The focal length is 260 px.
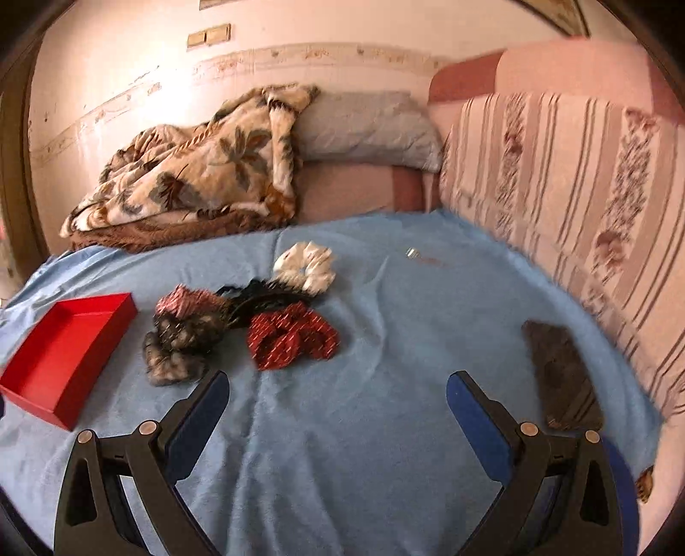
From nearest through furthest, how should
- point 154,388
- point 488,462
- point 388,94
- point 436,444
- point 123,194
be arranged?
1. point 488,462
2. point 436,444
3. point 154,388
4. point 123,194
5. point 388,94

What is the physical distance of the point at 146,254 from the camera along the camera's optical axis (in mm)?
509

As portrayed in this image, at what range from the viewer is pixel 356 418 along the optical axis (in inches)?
7.89

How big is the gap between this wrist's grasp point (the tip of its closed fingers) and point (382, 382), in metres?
0.118

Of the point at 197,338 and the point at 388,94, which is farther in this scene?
the point at 388,94

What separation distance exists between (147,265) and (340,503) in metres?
0.578

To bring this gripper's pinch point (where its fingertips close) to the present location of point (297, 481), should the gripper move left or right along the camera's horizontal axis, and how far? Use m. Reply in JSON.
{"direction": "left", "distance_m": 0.030}

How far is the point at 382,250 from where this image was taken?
18.33 inches

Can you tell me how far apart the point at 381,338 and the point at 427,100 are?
3.149 feet

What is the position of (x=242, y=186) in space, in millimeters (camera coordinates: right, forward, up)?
(-223, 553, 256)

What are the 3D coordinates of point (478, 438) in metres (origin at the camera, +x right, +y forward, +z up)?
(0.050, 0.075, -0.051)

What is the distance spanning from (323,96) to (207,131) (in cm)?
35.5

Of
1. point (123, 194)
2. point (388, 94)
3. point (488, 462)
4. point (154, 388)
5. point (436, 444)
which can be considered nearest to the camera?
point (488, 462)

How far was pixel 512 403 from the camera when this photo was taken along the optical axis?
19.1 centimetres

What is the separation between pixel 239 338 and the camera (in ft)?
0.945

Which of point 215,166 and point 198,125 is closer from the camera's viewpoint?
point 215,166

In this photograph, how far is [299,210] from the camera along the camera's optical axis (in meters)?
0.626

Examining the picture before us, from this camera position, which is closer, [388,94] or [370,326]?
[370,326]

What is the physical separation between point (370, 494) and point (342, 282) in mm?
288

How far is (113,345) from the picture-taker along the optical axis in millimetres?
259

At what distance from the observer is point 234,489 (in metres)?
0.142

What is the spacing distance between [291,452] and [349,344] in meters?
0.133

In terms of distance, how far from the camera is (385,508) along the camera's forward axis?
0.134 meters

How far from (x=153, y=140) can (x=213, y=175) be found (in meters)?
0.456

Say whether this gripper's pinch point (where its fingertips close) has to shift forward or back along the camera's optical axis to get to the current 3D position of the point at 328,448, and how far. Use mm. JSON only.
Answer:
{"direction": "forward", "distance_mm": 48}

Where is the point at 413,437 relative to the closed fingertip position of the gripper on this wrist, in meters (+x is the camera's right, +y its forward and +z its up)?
(0.059, 0.052, -0.076)

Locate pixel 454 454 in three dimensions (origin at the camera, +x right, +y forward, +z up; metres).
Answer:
(0.090, 0.162, -0.124)
